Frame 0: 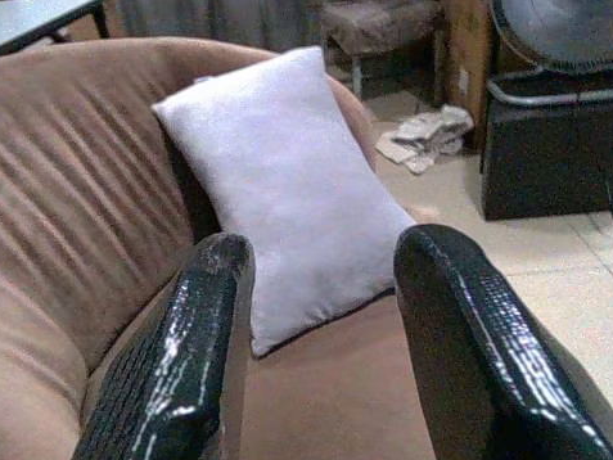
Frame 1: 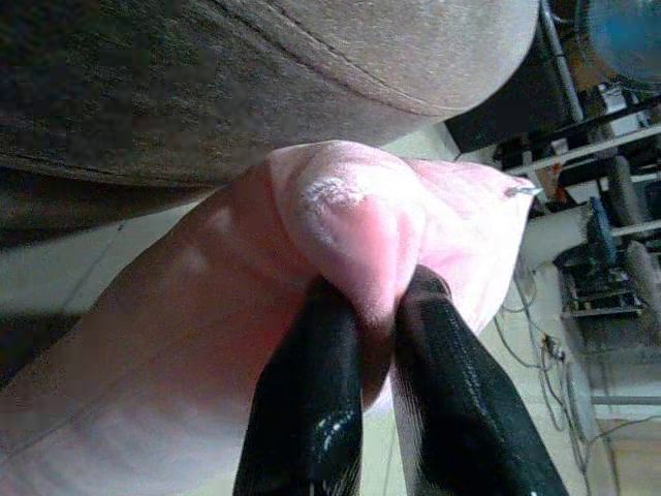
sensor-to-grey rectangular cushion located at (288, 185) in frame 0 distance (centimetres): 67.9
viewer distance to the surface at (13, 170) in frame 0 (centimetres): 61.5
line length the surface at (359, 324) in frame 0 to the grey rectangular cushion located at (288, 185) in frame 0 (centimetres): 20.0
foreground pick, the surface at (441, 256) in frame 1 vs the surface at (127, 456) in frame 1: surface at (441, 256) in frame 1
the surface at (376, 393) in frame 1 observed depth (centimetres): 8.4
